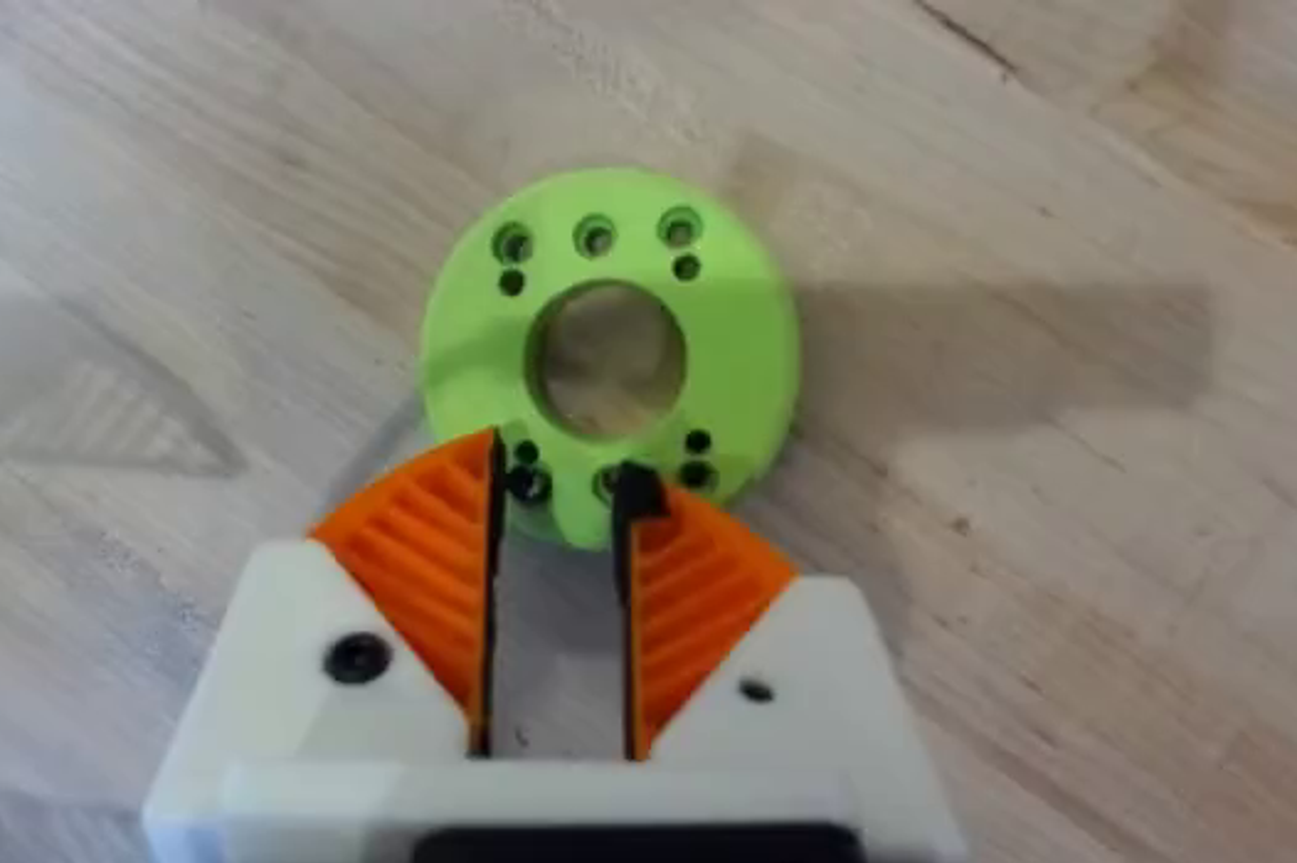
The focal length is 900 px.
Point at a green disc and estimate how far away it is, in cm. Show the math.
Location: (462, 346)
Edge pixels: (479, 217), (738, 492)
Size in pixels = sqrt((738 - 479)^2 + (492 - 217)^2) = 378 px
Real size: about 8.5 cm
Distance from the camera = focal length * real size / size in pixels = 900 * 8.5 / 378 = 20.2 cm
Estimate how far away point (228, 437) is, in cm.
24.0
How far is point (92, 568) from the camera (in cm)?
24.8
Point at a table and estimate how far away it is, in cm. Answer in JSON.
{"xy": [38, 200], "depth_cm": 24.1}
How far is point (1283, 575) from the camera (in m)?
0.210
